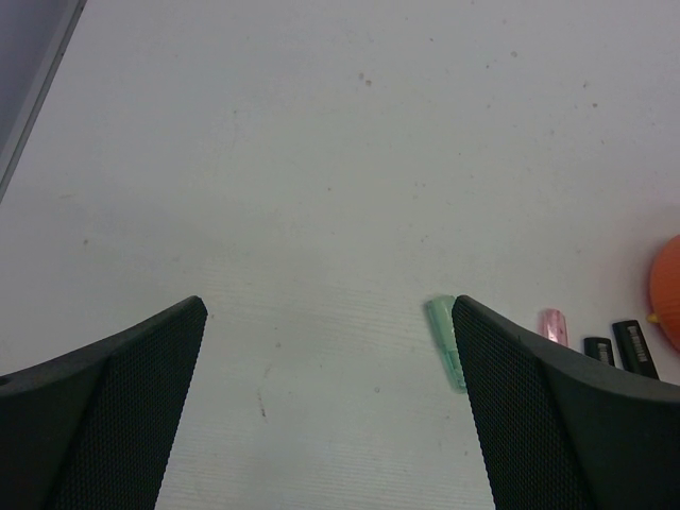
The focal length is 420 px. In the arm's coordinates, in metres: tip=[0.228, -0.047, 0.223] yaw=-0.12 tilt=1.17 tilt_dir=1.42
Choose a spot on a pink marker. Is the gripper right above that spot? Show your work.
Pink marker: at (554, 324)
Spot straight below the gripper: (310, 368)
Error right in the image ≈ 0.222 m
Error up in the image ≈ 0.040 m
Image right, in the arm's axes = (cos(yaw), sin(yaw)) = (cos(-0.12), sin(-0.12)) = (0.993, -0.120)
Image up, in the arm's axes = (-sin(yaw), cos(yaw)) = (0.120, 0.993)
Move = error right · image right + error up · image up = 0.222 · (0.993, -0.120) + 0.040 · (0.120, 0.993) = (0.225, 0.013) m
New position = tip + move = (0.228, -0.047) + (0.225, 0.013) = (0.453, -0.034) m
Distance to move = √(0.225² + 0.013²) = 0.225 m
Lined up (within 0.02 m)? 0.225 ≥ 0.02, so no
